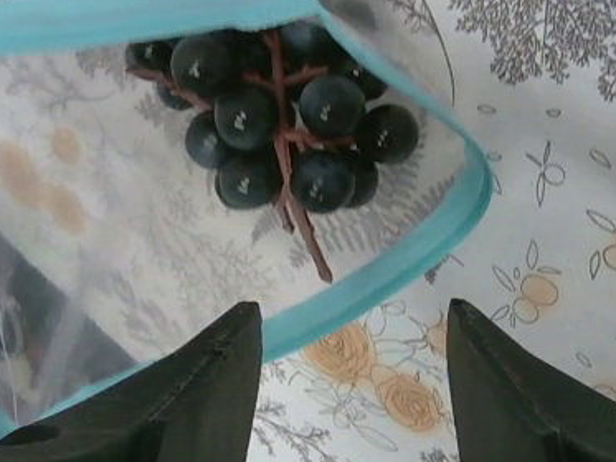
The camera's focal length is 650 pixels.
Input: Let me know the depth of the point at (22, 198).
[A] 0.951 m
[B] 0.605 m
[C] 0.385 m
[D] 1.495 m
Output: [C] 0.385 m
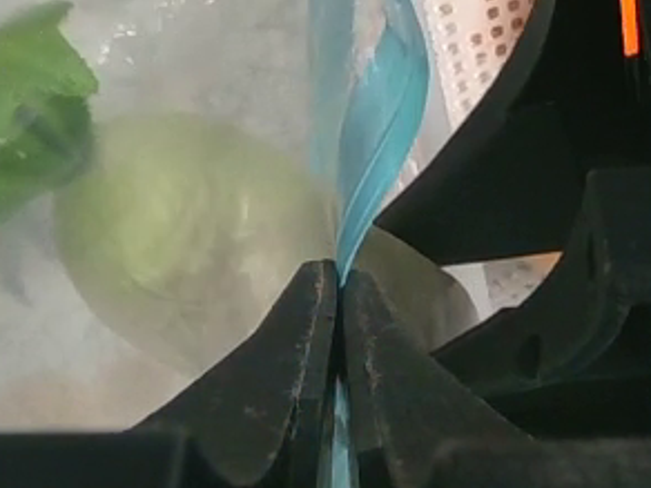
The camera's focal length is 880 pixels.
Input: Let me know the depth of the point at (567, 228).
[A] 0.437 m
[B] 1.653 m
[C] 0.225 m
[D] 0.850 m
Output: [C] 0.225 m
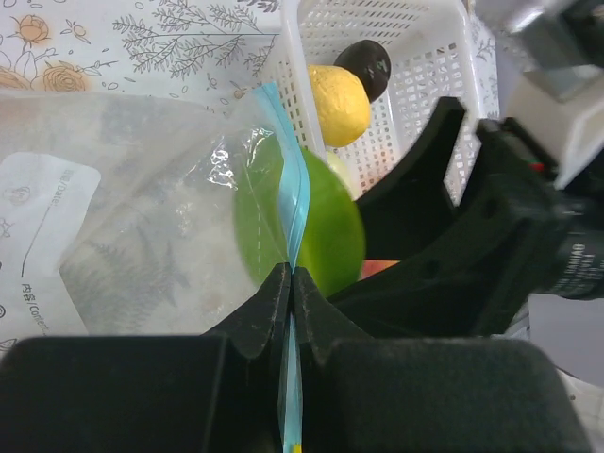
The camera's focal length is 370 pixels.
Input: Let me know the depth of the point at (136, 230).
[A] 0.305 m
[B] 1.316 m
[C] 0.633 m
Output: [A] 0.305 m
